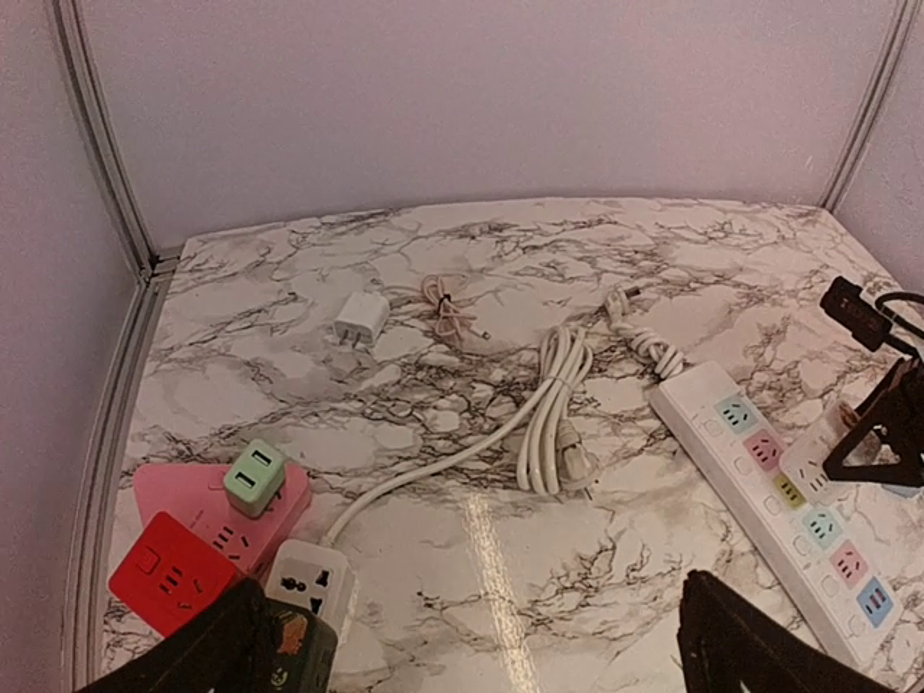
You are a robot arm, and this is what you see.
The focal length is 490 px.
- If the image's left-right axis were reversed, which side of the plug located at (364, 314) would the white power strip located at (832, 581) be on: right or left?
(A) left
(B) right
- (A) left
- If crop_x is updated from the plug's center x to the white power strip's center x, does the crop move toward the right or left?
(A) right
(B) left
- (A) right
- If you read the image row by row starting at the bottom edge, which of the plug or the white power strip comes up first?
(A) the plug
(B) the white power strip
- (B) the white power strip
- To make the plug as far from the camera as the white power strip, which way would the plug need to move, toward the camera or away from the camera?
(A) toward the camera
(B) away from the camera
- (A) toward the camera
